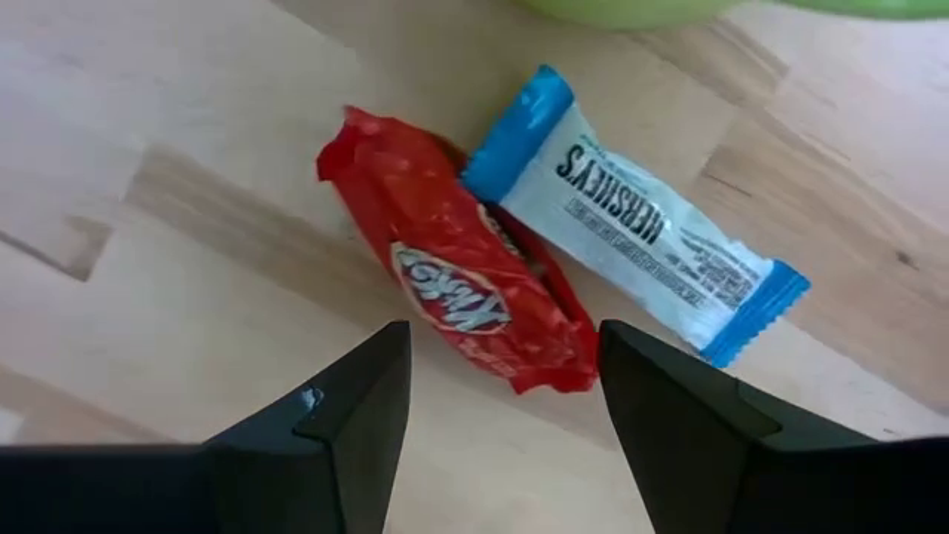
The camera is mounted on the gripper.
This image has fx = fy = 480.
Q1. The blue-and-white bar — how much sideways and how much up or down to line up, in mm? Return JSON. Positive means right and down.
A1. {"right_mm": 29, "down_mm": -26}

Q2. The red candy — how much sideways and how much up or down to line up, in mm? Return JSON. Use signs: + is right and down.
A2. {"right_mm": -11, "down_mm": -10}

Q3. How far must I push the gripper forward so the fingertips line up with the blue-and-white bar, in mm? Return JSON.
A3. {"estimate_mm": 21}

Q4. Estimate the camera's range to the red candy. Answer in mm. Return JSON.
A4. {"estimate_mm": 115}

